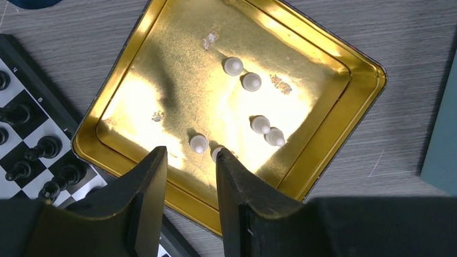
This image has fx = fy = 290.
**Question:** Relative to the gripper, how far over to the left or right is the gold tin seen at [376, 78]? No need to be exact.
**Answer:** 5 inches to the right.

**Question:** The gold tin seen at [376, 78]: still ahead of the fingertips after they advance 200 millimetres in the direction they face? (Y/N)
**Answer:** N.

